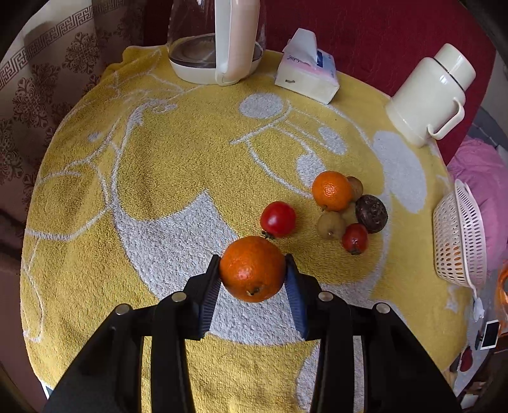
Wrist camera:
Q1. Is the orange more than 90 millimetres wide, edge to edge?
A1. No.

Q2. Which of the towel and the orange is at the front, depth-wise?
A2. The orange.

